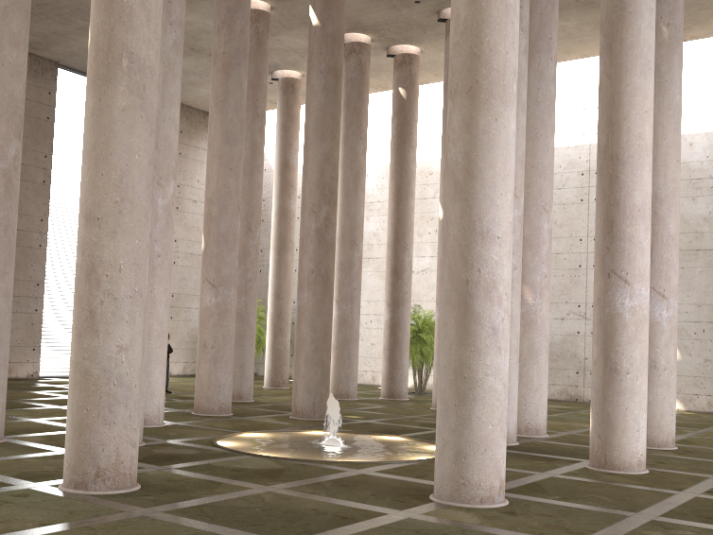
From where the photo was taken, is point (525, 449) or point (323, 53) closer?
point (525, 449)

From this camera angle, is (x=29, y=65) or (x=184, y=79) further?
(x=184, y=79)

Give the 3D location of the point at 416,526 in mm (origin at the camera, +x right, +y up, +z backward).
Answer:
(579, -2496, -8040)

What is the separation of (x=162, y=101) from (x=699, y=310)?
55.5 feet

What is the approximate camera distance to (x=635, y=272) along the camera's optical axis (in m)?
12.3

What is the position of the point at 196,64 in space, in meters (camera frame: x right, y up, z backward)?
(-5.28, 6.67, -27.68)

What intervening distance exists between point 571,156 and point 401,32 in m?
7.21

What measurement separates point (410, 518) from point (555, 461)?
522 cm

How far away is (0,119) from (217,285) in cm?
637

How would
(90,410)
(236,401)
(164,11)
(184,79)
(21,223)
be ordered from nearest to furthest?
1. (90,410)
2. (164,11)
3. (236,401)
4. (21,223)
5. (184,79)

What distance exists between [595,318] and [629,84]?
3.48 meters

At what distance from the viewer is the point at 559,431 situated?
57.3ft

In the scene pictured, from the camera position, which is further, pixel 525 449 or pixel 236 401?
pixel 236 401

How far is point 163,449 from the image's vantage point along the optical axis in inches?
487

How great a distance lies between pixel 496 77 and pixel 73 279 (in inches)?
879

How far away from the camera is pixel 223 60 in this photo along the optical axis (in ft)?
59.8

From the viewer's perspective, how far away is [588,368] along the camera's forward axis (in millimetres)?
26333

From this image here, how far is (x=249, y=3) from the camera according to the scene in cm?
1861

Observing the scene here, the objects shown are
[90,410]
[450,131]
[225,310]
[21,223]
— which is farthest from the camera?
[21,223]

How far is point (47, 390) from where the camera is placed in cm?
2228

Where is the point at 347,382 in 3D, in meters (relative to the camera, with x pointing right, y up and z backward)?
(-0.26, -3.24, -23.59)

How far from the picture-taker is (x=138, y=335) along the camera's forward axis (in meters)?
9.28

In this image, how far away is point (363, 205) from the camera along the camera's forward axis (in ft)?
79.5
